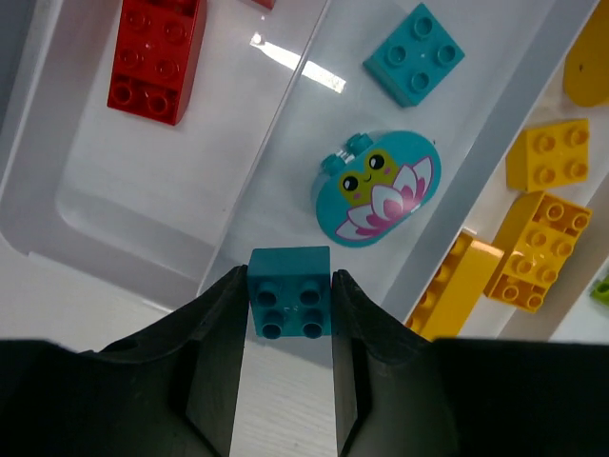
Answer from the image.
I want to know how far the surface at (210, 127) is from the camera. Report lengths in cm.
It's 19.1 centimeters away.
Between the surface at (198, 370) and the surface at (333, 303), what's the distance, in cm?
Just about 5.6 centimeters.
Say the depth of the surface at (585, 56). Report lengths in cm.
It's about 18.1 centimeters away.
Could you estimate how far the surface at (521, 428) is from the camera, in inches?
1.2 inches.
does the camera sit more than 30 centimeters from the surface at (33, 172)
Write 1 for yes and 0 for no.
0
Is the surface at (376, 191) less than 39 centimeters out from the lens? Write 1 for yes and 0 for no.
1
